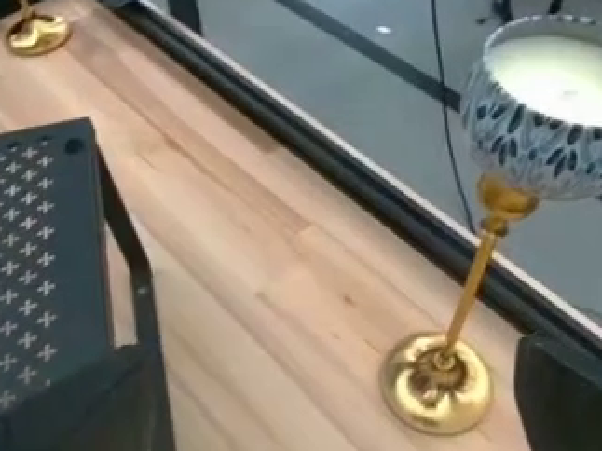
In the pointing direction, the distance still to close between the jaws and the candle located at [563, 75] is 10 cm.
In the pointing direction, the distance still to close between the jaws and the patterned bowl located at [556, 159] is 8 cm.
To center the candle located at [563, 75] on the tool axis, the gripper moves 8 cm right and 4 cm up.
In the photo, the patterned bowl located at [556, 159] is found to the right of the gripper.
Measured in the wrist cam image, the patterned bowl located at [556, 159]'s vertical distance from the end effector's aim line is 2 cm up.
